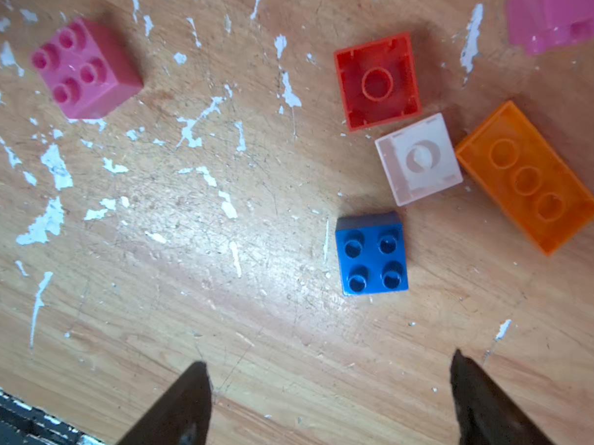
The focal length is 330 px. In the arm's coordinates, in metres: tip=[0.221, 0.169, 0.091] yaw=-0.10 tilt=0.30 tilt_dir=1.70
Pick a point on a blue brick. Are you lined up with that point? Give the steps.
Blue brick: pixel (371, 254)
Where the gripper would land: (343, 279)
Error right in the picture ≈ 0.014 m
Error up in the picture ≈ 0.011 m
Picture right, in the arm's axes = (cos(yaw), sin(yaw)) = (cos(-0.10), sin(-0.10)) = (0.995, -0.100)
Picture up, in the arm's axes = (-sin(yaw), cos(yaw)) = (0.100, 0.995)
Move = error right * picture right + error up * picture up = 0.014 * (0.995, -0.100) + 0.011 * (0.100, 0.995) = (0.015, 0.010) m
New position = tip + move = (0.221, 0.169) + (0.015, 0.010) = (0.236, 0.179) m
Distance to move = sqrt(0.015^2 + 0.010^2) = 0.018 m
Lined up (within 0.02 m)? 0.018 < 0.02, so yes
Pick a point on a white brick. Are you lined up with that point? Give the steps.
White brick: pixel (418, 159)
Where the gripper would land: (343, 279)
Error right in the picture ≈ 0.035 m
Error up in the picture ≈ 0.054 m
Picture right, in the arm's axes = (cos(yaw), sin(yaw)) = (cos(-0.10), sin(-0.10)) = (0.995, -0.100)
Picture up, in the arm's axes = (-sin(yaw), cos(yaw)) = (0.100, 0.995)
Move = error right * picture right + error up * picture up = 0.035 * (0.995, -0.100) + 0.054 * (0.100, 0.995) = (0.040, 0.050) m
New position = tip + move = (0.221, 0.169) + (0.040, 0.050) = (0.261, 0.219) m
Distance to move = sqrt(0.040^2 + 0.050^2) = 0.064 m
Lined up (within 0.02 m)? 0.064 >= 0.02, so no
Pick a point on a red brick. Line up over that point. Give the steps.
Red brick: pixel (377, 79)
Where the gripper would land: (343, 279)
Error right in the picture ≈ 0.014 m
Error up in the picture ≈ 0.086 m
Picture right, in the arm's axes = (cos(yaw), sin(yaw)) = (cos(-0.10), sin(-0.10)) = (0.995, -0.100)
Picture up, in the arm's axes = (-sin(yaw), cos(yaw)) = (0.100, 0.995)
Move = error right * picture right + error up * picture up = 0.014 * (0.995, -0.100) + 0.086 * (0.100, 0.995) = (0.023, 0.084) m
New position = tip + move = (0.221, 0.169) + (0.023, 0.084) = (0.244, 0.253) m
Distance to move = sqrt(0.023^2 + 0.084^2) = 0.087 m
Lined up already (within 0.02 m)? 0.087 >= 0.02, so no
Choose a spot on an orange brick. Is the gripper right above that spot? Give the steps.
Orange brick: pixel (527, 176)
Where the gripper would land: (343, 279)
Error right in the picture ≈ 0.085 m
Error up in the picture ≈ 0.047 m
Picture right, in the arm's axes = (cos(yaw), sin(yaw)) = (cos(-0.10), sin(-0.10)) = (0.995, -0.100)
Picture up, in the arm's axes = (-sin(yaw), cos(yaw)) = (0.100, 0.995)
Move = error right * picture right + error up * picture up = 0.085 * (0.995, -0.100) + 0.047 * (0.100, 0.995) = (0.089, 0.038) m
New position = tip + move = (0.221, 0.169) + (0.089, 0.038) = (0.310, 0.207) m
Distance to move = sqrt(0.089^2 + 0.038^2) = 0.097 m
Lined up (within 0.02 m)? 0.097 >= 0.02, so no
